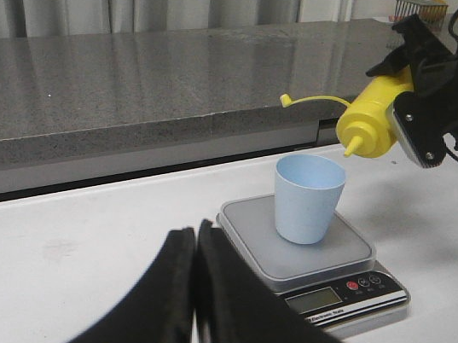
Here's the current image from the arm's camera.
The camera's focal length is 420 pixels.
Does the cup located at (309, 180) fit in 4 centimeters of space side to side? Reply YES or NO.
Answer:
NO
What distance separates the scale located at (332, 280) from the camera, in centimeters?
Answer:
It's about 44.9 centimeters away.
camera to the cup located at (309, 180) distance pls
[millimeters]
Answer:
Around 490 millimeters.
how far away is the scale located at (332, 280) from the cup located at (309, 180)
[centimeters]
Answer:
Just about 11.3 centimeters.
